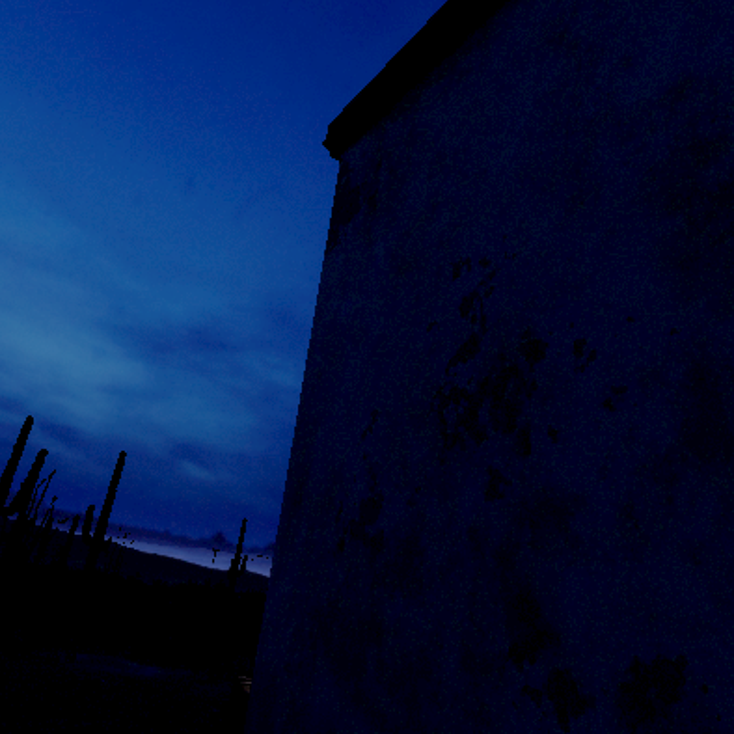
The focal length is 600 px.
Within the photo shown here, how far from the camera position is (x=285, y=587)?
264 cm

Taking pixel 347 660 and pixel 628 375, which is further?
pixel 347 660

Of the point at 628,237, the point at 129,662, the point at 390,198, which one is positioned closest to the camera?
the point at 628,237

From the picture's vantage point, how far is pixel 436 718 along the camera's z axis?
1.77 metres

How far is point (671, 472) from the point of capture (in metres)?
1.38

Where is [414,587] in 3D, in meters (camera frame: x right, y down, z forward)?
(0.15, 0.66, 1.98)

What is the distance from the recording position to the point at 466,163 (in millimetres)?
2375

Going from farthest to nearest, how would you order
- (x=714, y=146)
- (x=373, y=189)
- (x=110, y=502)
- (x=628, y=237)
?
1. (x=110, y=502)
2. (x=373, y=189)
3. (x=628, y=237)
4. (x=714, y=146)

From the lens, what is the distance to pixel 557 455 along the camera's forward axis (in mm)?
1645

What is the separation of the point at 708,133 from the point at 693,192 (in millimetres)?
166

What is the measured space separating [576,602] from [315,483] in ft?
4.51

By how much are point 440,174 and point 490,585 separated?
1.63 m

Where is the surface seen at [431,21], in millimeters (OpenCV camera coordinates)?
(337, -1777, 2843)

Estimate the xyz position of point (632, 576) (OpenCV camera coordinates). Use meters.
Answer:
(0.57, 0.44, 1.40)

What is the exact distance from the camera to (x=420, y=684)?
1.86 meters

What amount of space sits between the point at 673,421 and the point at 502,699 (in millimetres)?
798

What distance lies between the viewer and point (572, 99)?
1.94m

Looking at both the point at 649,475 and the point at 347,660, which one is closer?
the point at 649,475

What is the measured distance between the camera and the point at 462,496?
6.24 ft

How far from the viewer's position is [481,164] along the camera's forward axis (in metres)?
2.28

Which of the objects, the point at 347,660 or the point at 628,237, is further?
the point at 347,660

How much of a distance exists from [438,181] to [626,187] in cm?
100

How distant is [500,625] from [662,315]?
89 centimetres
